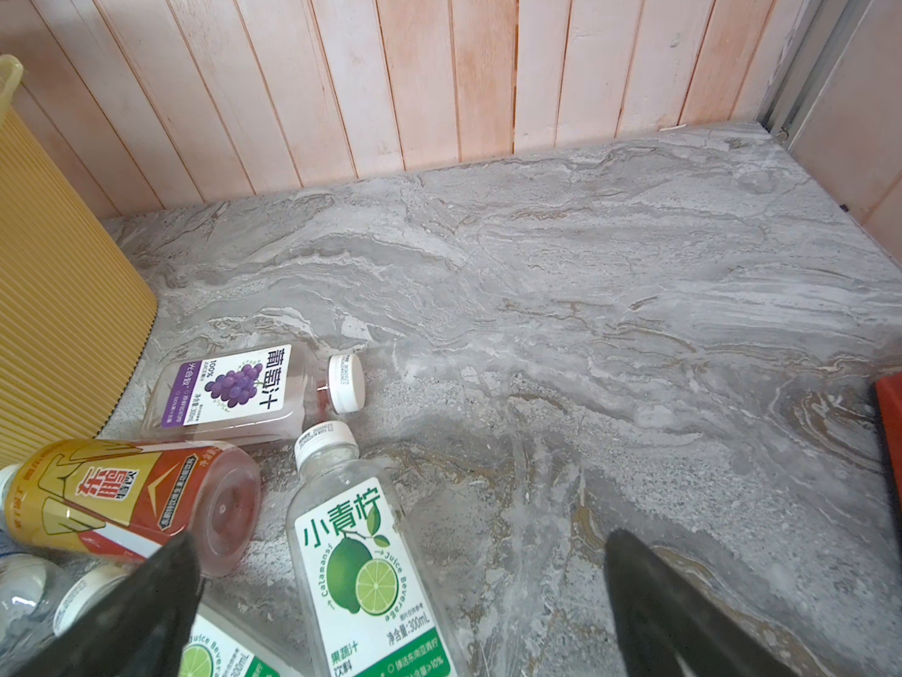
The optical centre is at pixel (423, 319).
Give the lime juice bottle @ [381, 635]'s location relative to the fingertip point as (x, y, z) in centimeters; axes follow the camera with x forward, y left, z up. (9.9, 0.7, -8.9)
